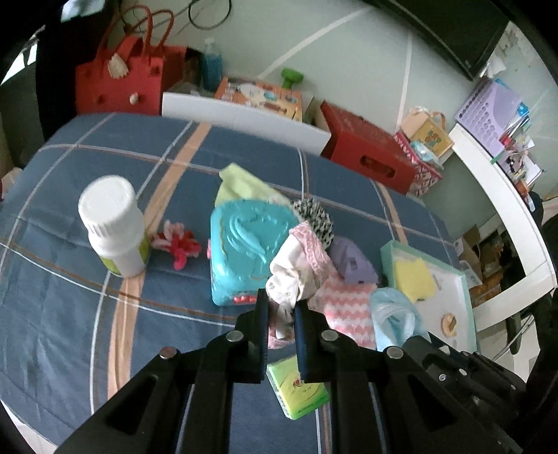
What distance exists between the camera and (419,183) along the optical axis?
0.698 metres

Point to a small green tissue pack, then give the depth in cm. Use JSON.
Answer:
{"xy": [298, 388], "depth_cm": 16.7}

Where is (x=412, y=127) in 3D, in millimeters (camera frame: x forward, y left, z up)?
(619, -515, 431)

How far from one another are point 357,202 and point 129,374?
17.54 inches

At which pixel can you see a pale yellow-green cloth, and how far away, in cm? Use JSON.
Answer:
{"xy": [241, 186], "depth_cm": 30.1}

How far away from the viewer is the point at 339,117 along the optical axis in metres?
0.544

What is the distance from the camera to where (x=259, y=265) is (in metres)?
0.159

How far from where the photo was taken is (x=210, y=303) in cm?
20.8

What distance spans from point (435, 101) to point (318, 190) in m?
0.762

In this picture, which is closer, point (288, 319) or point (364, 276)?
point (288, 319)

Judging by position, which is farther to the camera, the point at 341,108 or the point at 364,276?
the point at 341,108

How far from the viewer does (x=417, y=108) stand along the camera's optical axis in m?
0.585

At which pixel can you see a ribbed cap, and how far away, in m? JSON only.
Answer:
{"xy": [111, 227], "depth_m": 0.121}

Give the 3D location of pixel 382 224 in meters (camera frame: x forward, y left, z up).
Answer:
(0.389, -0.207, 0.031)

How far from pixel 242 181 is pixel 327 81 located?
58.2cm

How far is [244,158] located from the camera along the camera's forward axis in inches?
13.73

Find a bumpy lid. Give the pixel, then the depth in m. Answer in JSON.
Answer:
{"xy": [247, 244], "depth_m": 0.162}

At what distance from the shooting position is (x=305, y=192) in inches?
13.93

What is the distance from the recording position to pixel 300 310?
0.318 ft

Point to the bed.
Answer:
[70,286]

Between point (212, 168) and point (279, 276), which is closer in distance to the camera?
point (279, 276)

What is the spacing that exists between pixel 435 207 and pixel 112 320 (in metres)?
1.517
